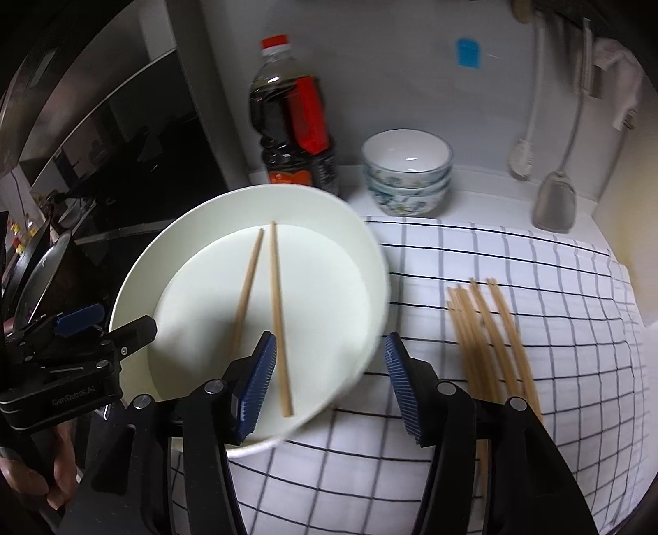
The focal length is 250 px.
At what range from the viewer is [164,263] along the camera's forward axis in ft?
0.917

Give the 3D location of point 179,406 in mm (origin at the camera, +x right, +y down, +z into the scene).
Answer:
(-50, 42, 66)

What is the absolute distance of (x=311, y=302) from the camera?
9.85 inches

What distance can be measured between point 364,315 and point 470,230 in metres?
0.187

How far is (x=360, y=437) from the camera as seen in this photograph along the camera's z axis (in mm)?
188

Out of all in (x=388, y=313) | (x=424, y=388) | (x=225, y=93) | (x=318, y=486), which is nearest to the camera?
(x=424, y=388)

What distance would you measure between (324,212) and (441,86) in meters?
0.255

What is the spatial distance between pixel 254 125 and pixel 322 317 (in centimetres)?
23.8

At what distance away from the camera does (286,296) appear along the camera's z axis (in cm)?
25.7

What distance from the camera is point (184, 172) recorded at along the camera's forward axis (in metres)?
0.328

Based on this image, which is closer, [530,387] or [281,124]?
[530,387]

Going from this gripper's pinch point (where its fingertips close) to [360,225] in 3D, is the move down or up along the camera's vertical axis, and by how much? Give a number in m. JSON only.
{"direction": "up", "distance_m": 0.087}

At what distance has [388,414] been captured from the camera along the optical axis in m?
0.197

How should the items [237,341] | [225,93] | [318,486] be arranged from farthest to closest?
[225,93], [237,341], [318,486]

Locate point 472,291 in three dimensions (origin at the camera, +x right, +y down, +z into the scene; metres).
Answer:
(0.162, 0.012, 0.257)

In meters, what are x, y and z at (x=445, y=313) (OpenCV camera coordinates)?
(0.121, 0.034, 0.247)

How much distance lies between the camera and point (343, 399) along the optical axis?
0.210 m

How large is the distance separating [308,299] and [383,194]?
15.9 cm

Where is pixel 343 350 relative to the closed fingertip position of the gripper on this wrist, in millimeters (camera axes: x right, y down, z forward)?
(10, 24, 88)

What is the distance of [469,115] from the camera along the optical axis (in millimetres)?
272

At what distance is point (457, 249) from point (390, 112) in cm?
21.8

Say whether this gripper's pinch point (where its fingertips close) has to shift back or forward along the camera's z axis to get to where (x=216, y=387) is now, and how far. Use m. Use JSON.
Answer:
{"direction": "back", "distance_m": 0.057}

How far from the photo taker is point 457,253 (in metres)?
0.281

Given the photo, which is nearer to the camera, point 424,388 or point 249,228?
point 424,388

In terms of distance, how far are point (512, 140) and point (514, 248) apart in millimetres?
189

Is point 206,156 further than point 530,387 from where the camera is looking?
Yes

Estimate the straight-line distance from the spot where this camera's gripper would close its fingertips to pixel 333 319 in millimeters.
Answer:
106
